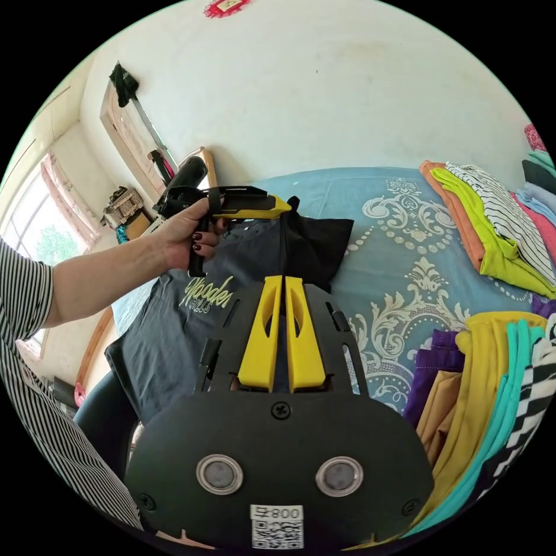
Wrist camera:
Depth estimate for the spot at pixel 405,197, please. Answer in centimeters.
32.6
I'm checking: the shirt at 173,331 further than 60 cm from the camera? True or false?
false
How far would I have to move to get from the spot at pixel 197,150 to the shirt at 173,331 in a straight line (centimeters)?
97.6
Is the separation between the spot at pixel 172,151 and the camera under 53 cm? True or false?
false
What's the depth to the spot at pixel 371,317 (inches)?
7.8
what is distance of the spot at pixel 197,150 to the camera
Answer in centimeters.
73.6
